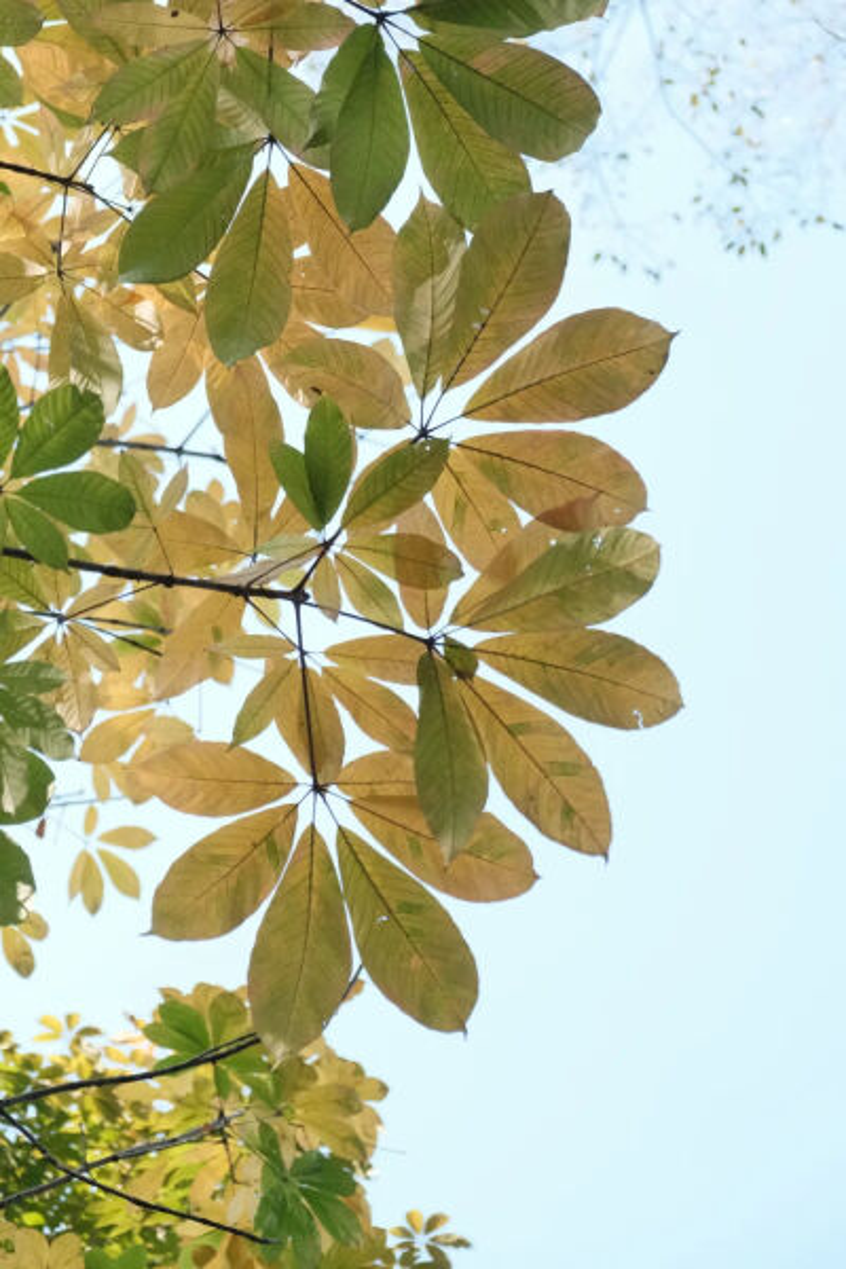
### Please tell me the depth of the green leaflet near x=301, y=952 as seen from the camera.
1.39 metres

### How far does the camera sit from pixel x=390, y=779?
1.46 metres

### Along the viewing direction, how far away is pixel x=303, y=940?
1.40 metres

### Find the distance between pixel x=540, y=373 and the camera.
1.37 metres

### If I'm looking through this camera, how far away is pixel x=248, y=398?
1.52 metres

